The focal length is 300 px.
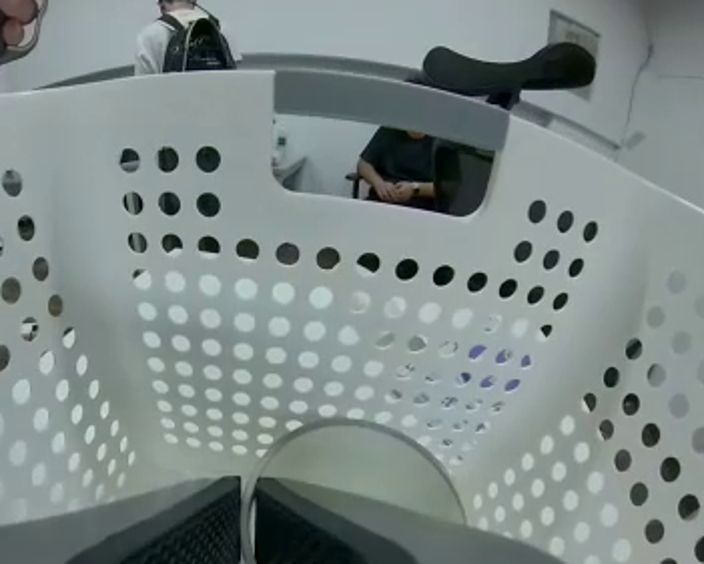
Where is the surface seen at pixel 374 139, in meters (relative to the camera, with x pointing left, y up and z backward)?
(-0.176, 0.932, -2.008)

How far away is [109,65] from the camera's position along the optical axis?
1.762 m

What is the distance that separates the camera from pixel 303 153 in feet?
7.832

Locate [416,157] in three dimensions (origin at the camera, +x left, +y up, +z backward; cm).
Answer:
(-41.1, 75.3, -189.3)

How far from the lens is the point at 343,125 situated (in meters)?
2.311

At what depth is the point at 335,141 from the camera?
92.99 inches

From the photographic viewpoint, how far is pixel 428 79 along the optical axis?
64.9 centimetres

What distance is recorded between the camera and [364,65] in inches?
83.22

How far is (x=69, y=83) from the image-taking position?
1.737m

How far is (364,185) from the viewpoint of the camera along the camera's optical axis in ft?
7.028
